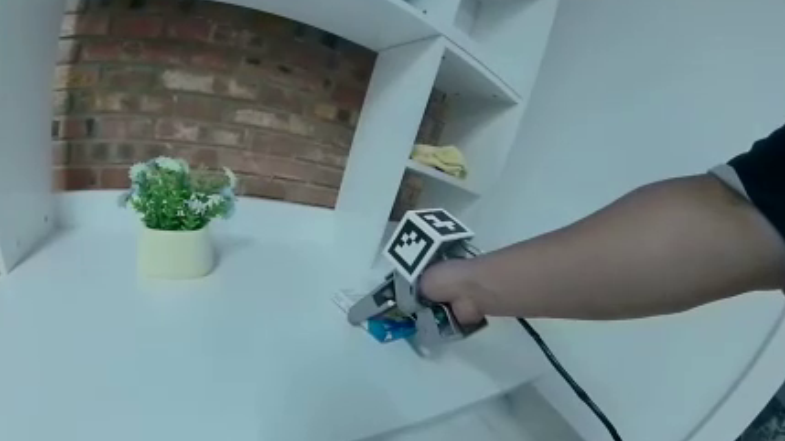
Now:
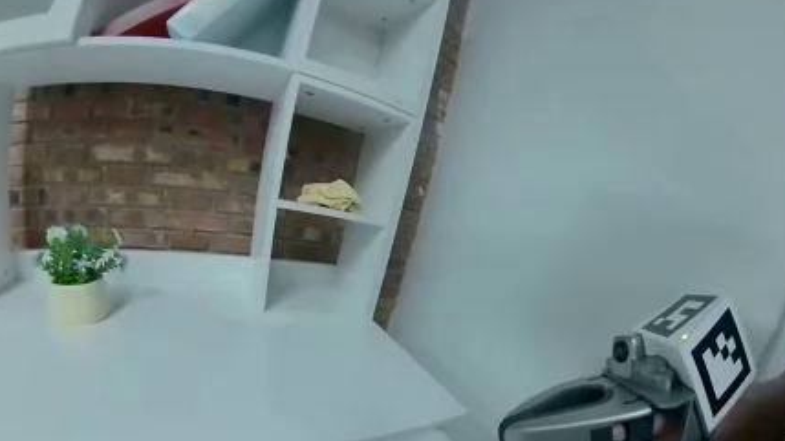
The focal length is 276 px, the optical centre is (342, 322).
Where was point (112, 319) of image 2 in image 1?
[217, 273]
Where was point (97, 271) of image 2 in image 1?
[205, 216]
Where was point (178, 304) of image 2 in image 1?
[280, 257]
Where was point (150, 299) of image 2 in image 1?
[247, 250]
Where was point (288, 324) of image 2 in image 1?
hidden
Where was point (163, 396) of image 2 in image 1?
[343, 357]
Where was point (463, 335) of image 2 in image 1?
hidden
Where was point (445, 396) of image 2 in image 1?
[537, 353]
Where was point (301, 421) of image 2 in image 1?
[465, 374]
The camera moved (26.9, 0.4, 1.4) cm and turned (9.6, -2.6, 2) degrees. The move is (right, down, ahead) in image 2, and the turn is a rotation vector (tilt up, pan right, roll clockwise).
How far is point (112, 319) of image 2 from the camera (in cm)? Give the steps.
In image 1: (217, 273)
Lens distortion: too large to triangulate
Depth by eye ≈ 46.5 cm
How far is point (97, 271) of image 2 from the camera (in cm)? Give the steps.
In image 1: (205, 216)
Lens distortion: too large to triangulate
Depth by eye ≈ 43.9 cm
